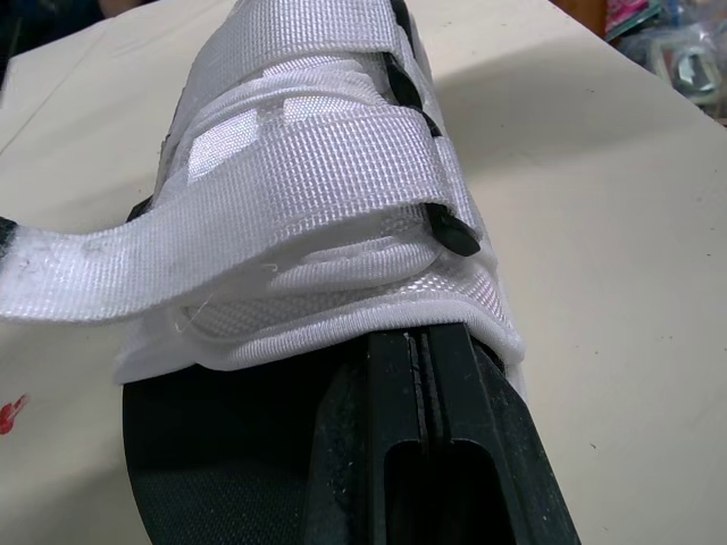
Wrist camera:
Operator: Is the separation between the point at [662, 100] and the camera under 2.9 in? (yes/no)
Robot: no
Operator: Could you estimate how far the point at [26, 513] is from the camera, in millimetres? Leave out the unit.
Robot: 107
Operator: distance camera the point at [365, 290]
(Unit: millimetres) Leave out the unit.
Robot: 75
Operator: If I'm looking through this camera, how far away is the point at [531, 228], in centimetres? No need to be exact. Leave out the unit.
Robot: 13
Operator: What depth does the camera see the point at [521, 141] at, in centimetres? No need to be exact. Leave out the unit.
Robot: 16
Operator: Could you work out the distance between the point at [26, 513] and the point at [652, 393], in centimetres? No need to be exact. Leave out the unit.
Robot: 15
